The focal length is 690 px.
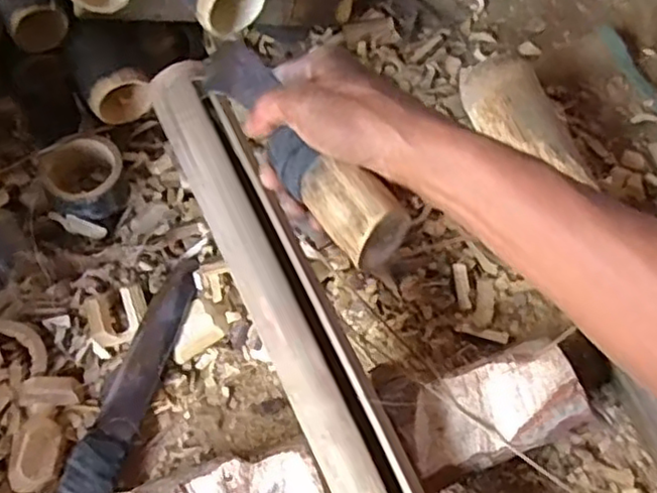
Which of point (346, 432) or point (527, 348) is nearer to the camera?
point (346, 432)

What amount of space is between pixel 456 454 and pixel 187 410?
0.704ft

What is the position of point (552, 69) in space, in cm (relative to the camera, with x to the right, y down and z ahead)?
(22.4, -17.7, 68.7)

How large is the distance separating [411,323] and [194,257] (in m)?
0.194

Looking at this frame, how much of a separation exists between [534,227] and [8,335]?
1.434 feet

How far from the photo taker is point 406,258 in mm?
595

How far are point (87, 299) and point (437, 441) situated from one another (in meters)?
0.303

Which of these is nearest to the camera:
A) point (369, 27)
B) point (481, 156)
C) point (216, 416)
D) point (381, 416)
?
point (481, 156)

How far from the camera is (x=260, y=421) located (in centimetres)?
55.2

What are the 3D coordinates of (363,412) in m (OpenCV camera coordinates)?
(0.023, 0.111, 0.466)

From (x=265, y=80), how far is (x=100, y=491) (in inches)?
12.72

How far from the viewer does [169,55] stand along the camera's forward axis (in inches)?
26.84

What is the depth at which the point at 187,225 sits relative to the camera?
1.982ft

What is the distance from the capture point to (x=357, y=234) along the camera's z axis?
37.5 centimetres

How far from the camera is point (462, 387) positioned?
0.511m

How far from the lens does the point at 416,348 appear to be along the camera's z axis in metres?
0.577

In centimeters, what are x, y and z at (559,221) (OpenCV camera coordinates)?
(10.9, -1.2, 32.8)

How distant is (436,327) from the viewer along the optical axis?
582mm

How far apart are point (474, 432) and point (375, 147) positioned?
239 millimetres

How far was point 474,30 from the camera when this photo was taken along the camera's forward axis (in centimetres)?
70.6

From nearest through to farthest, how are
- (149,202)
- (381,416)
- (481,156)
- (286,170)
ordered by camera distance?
(481,156) → (286,170) → (381,416) → (149,202)

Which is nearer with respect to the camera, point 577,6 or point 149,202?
point 149,202

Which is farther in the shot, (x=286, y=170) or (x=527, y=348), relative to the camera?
(x=527, y=348)
